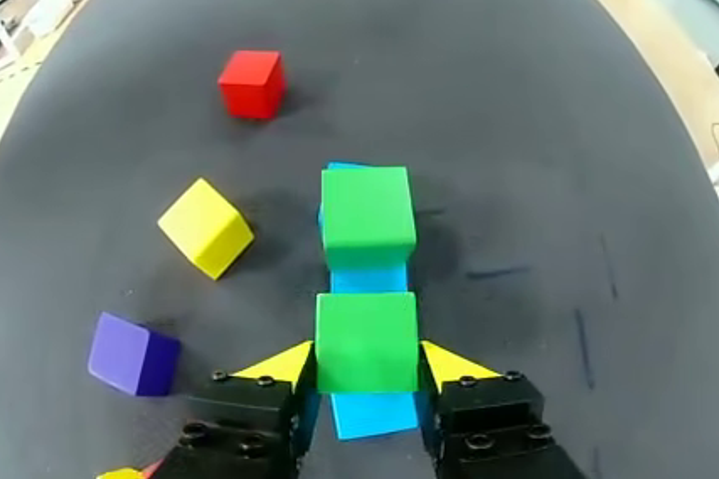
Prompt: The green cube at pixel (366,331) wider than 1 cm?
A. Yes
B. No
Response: A

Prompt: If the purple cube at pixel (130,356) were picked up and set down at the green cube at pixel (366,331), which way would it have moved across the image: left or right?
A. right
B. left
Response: A

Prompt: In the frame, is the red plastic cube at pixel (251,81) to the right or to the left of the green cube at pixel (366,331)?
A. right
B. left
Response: B

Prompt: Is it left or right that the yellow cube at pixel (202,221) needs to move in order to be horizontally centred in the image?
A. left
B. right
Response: B

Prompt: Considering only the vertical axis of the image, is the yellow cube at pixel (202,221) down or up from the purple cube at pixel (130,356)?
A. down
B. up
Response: B

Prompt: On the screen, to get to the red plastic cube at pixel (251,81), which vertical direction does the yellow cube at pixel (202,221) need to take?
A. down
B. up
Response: B

